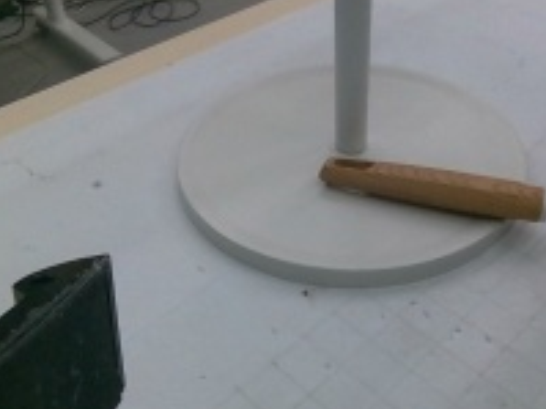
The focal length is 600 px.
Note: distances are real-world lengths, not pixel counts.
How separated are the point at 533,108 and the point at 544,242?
0.138m

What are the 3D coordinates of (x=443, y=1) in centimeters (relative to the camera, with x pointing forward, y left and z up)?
(55.0, -15.7, 18.6)

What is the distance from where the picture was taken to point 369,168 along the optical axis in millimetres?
322

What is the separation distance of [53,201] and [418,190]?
0.688ft

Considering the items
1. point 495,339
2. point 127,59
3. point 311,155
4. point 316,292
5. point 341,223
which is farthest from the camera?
point 127,59

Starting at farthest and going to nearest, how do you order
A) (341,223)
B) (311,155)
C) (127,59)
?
(127,59) → (311,155) → (341,223)

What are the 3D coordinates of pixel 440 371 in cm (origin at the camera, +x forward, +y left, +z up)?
(25.1, -7.3, -7.3)

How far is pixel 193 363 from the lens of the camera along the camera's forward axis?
26.5 centimetres

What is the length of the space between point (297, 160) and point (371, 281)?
0.099 meters

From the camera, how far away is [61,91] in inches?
18.37

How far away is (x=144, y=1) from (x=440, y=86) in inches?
76.00

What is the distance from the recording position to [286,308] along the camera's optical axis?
0.936 feet

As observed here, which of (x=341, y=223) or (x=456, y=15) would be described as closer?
(x=341, y=223)

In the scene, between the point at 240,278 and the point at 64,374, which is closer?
the point at 64,374

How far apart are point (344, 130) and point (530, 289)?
0.138m

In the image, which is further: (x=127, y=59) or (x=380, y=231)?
(x=127, y=59)

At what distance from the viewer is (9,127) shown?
0.428 m

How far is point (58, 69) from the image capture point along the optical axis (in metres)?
1.802

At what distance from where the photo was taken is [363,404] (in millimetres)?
242

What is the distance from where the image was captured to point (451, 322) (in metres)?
0.271

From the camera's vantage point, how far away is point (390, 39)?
495 millimetres

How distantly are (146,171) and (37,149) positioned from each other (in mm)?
81

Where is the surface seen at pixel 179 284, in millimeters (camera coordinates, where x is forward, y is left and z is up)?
(302, 46, -40)
